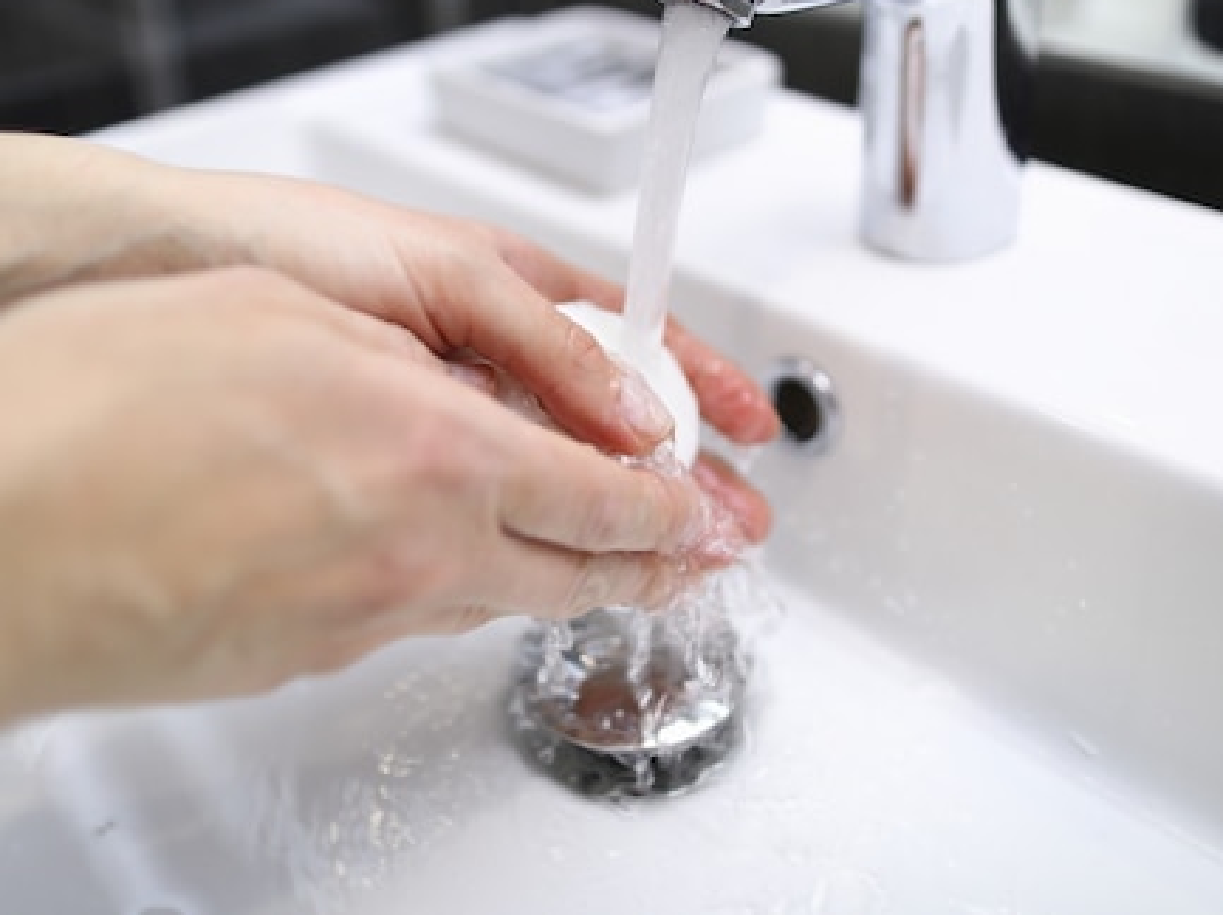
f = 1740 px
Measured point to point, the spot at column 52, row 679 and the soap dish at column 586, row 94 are 343 mm apart.
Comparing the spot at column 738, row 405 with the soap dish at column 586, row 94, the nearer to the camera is the spot at column 738, row 405.
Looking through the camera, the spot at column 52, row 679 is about 341 mm away.
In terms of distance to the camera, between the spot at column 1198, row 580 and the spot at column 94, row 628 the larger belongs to the spot at column 1198, row 580.
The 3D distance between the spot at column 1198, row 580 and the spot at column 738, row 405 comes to 140 mm.
